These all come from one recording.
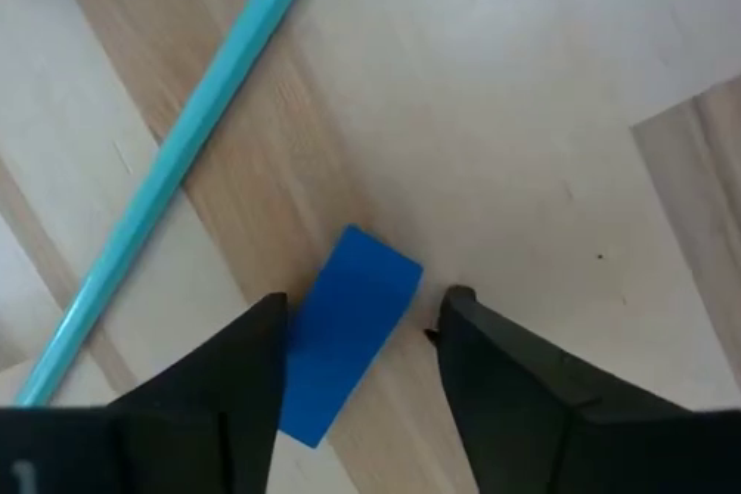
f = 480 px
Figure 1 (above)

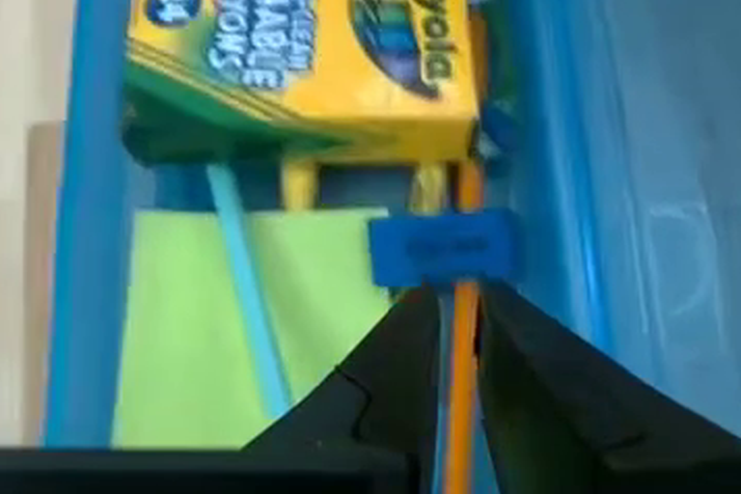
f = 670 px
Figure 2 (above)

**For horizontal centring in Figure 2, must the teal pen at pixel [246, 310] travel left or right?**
right

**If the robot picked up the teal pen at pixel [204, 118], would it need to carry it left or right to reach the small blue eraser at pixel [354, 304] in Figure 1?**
right

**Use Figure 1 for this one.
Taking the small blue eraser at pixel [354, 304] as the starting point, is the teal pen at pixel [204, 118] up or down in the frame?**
up

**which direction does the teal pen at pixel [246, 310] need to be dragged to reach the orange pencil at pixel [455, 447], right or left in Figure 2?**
right

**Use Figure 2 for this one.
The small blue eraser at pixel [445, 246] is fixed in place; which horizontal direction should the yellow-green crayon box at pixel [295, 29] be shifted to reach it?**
right

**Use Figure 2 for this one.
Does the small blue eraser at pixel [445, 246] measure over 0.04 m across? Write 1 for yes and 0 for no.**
0

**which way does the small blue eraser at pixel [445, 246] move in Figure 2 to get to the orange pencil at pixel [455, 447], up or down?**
down

